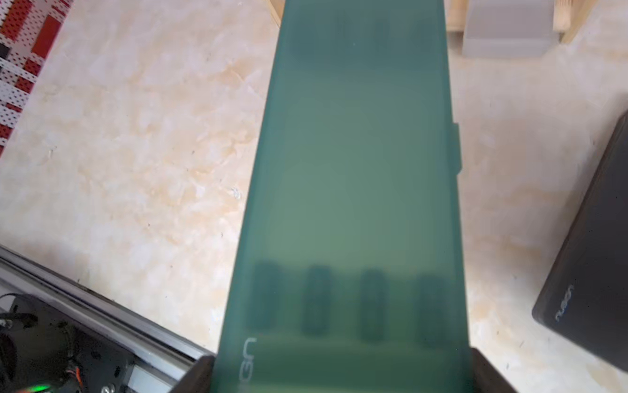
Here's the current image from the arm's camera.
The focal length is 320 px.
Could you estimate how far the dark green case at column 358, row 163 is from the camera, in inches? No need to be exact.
4 in.
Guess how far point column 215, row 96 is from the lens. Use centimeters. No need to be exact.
42 cm.
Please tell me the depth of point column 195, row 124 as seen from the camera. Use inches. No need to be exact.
17 in.
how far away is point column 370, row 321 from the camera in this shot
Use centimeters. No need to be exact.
9 cm.
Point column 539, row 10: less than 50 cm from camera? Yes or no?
Yes.
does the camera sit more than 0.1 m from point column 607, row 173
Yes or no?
Yes.
